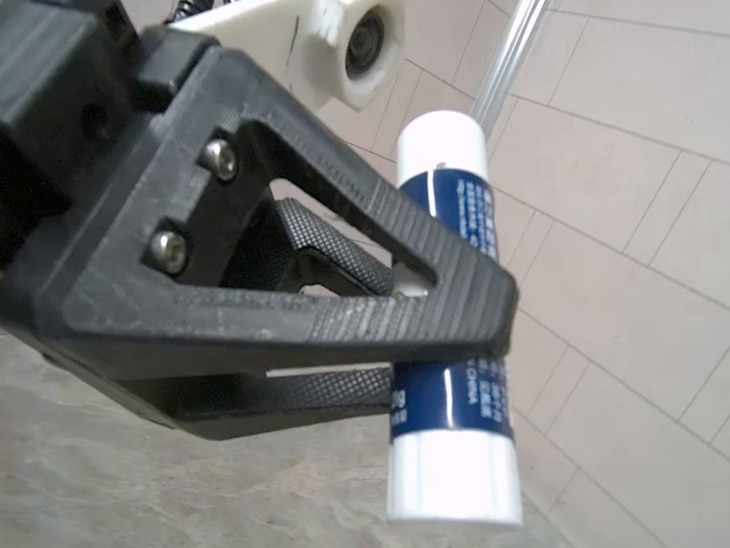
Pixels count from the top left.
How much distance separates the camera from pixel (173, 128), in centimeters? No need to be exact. Around 10 centimeters.
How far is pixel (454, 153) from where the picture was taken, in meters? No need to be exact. Around 0.12 meters.
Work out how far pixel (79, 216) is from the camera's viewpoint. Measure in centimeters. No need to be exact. Around 9 centimeters.
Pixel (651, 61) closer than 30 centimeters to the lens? No.
